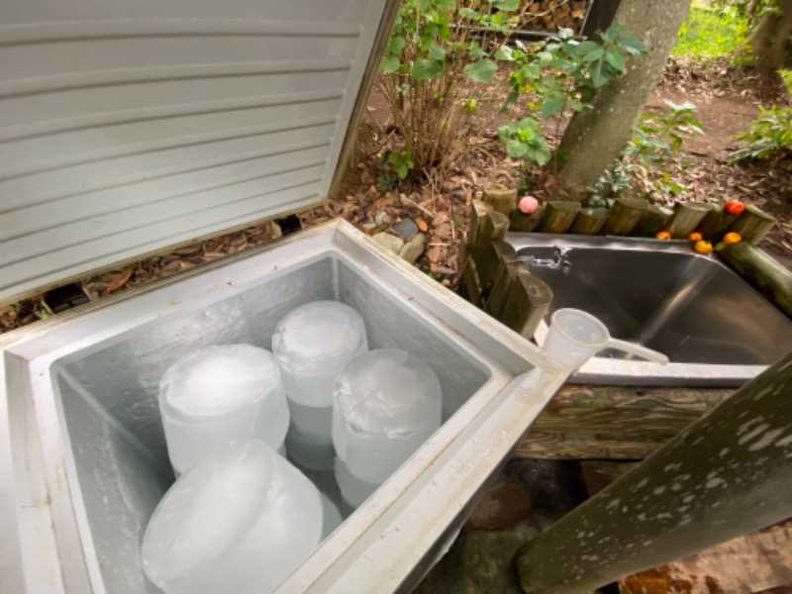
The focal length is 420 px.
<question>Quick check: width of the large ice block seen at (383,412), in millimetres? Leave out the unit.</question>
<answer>210</answer>
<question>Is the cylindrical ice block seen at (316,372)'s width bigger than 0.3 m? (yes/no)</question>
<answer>no</answer>
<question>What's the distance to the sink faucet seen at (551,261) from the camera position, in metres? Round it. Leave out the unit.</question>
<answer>1.22</answer>
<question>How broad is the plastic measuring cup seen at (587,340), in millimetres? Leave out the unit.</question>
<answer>119</answer>
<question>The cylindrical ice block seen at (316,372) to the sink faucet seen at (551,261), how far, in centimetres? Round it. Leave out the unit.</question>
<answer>81</answer>
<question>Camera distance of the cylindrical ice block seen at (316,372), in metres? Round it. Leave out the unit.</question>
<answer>0.71</answer>
